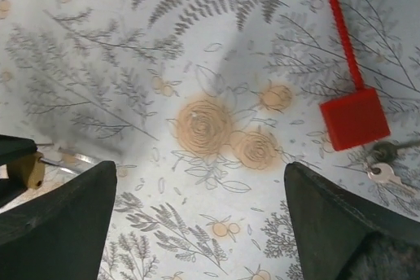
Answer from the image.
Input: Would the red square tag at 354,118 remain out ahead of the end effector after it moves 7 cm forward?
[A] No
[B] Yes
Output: [A]
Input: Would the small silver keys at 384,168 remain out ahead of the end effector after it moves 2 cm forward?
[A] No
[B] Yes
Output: [B]
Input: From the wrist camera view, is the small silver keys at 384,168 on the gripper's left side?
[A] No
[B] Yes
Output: [A]
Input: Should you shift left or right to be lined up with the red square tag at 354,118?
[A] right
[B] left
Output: [A]
